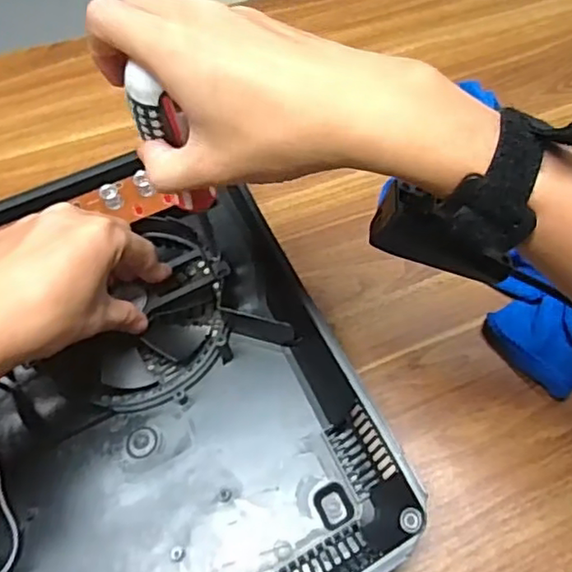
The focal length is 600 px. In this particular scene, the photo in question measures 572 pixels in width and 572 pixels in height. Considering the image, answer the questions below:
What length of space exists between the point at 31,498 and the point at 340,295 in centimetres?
23.7

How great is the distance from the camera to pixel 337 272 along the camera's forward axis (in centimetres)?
49.0

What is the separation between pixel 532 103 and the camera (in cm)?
56.1

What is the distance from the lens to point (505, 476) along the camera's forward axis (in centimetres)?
41.6

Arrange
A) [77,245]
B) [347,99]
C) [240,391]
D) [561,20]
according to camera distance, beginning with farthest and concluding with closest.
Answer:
[561,20] > [240,391] > [77,245] > [347,99]

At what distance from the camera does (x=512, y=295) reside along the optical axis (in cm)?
47.0

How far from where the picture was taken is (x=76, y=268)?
0.343 metres

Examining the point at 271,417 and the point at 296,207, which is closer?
the point at 271,417

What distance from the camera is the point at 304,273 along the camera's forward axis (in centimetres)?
49.1

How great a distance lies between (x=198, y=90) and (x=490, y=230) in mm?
134

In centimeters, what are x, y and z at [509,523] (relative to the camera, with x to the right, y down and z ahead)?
(14.7, 15.5, 40.4)

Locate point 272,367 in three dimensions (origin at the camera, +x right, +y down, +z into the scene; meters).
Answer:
(-0.007, 0.055, 0.441)

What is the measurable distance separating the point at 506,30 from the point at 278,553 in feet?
1.790

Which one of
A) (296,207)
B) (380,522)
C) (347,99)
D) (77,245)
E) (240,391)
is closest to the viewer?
(347,99)

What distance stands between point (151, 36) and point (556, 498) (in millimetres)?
377

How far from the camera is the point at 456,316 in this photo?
18.41 inches

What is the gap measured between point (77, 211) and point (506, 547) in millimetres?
337

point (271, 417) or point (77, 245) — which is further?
point (271, 417)

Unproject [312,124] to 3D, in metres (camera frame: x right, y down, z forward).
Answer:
(0.011, -0.066, 0.239)

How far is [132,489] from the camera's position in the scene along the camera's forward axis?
0.416m

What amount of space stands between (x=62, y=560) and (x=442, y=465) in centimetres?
23.9

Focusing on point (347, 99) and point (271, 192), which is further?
point (271, 192)

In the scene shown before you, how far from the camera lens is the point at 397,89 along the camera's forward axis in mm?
235
